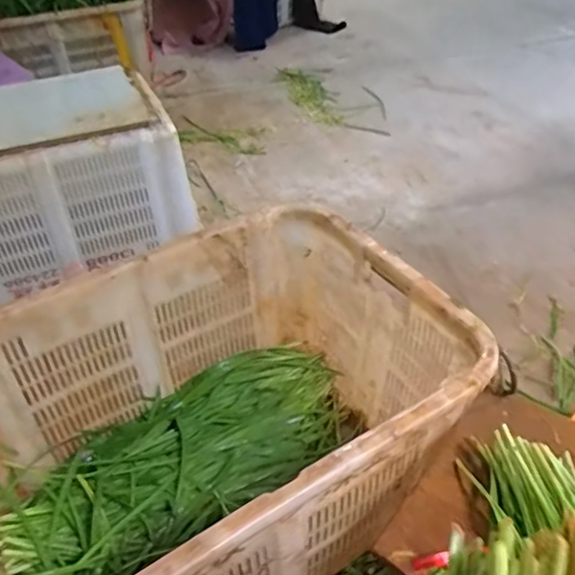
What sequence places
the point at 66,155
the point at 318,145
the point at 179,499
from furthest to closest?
the point at 318,145 → the point at 66,155 → the point at 179,499

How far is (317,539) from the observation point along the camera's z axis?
71.0 centimetres

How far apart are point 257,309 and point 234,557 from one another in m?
0.53

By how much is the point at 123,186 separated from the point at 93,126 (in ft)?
0.47

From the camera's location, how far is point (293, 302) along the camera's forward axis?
111.6 centimetres

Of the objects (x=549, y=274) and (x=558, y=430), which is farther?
(x=549, y=274)

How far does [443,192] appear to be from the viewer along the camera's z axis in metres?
1.66

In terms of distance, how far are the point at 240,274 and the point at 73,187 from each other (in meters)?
0.51

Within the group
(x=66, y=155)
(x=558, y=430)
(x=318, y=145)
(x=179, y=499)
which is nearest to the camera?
(x=558, y=430)

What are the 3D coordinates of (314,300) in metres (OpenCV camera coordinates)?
(0.049, 0.025, 1.074)

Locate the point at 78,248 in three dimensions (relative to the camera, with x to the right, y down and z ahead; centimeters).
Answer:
(-48.2, -9.0, 134.5)

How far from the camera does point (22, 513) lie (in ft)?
2.72

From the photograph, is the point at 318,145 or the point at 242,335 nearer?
the point at 242,335

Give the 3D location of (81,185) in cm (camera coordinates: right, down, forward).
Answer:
(-45.2, -22.3, 127.7)

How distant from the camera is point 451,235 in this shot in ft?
5.03

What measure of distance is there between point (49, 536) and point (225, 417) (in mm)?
325

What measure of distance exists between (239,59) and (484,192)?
1565mm

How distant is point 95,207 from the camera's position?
4.304ft

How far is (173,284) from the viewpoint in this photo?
941mm

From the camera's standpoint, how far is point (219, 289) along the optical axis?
1.01 meters

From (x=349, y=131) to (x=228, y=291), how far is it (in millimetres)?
1193

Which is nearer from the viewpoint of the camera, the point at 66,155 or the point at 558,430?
the point at 558,430

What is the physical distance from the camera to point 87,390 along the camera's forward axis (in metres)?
0.96
